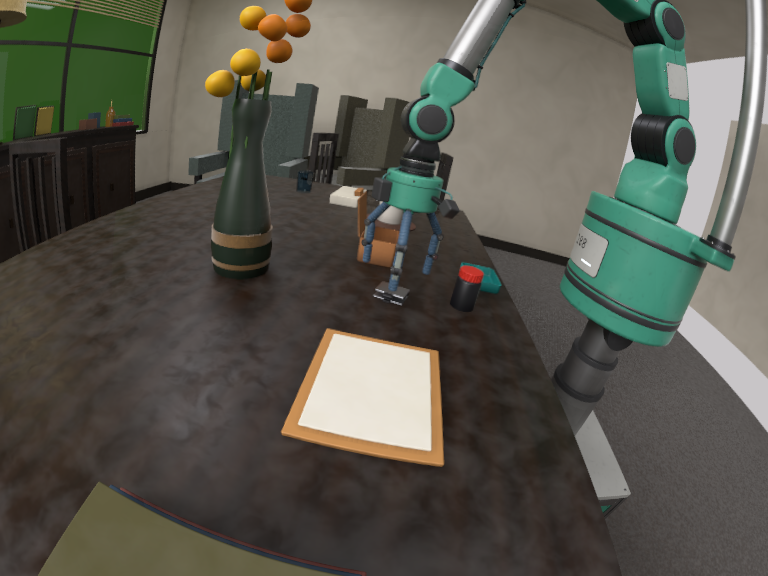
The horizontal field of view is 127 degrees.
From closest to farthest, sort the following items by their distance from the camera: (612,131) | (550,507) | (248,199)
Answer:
(550,507) < (248,199) < (612,131)

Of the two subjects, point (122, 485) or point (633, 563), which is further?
point (633, 563)

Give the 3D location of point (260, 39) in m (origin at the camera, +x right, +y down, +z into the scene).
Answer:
(-1.461, -2.940, 3.179)

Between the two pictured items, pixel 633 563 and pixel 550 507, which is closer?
pixel 550 507

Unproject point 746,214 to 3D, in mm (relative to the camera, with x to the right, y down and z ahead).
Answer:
(4918, -997, 2758)

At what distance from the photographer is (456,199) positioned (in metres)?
3.827

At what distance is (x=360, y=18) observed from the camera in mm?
3029

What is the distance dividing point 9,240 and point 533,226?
4894 mm

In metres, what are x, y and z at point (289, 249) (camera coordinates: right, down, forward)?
(-0.230, -0.094, 0.818)

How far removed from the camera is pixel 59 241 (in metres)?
0.620

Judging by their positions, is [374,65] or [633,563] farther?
[374,65]

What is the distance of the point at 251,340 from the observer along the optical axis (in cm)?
47.9

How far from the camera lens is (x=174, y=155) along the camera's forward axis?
3.854m

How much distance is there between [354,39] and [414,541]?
4170 millimetres

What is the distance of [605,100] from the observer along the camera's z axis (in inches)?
121.45

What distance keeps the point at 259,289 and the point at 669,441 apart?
2.159m

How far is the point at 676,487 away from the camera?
1.051m

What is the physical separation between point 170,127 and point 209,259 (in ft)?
14.411

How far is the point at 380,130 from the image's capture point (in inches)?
112.84

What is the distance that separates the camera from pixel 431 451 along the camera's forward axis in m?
0.352

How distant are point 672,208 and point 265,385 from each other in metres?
0.833

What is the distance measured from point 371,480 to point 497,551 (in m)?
0.146

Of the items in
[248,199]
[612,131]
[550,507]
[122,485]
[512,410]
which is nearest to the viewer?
[122,485]
